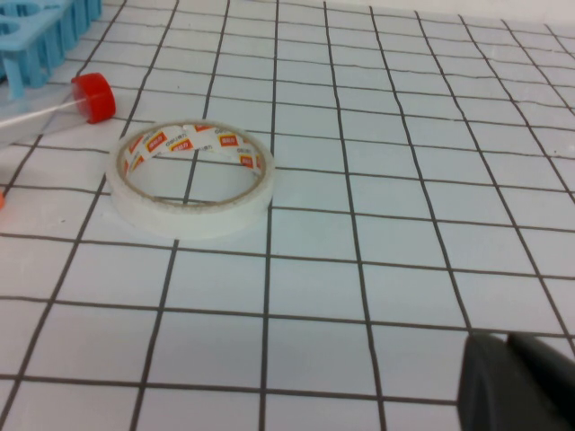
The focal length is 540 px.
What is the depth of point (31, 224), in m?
0.28
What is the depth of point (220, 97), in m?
0.41
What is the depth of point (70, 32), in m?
0.43
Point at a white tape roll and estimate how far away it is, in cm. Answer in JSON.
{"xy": [160, 217], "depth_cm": 27.6}
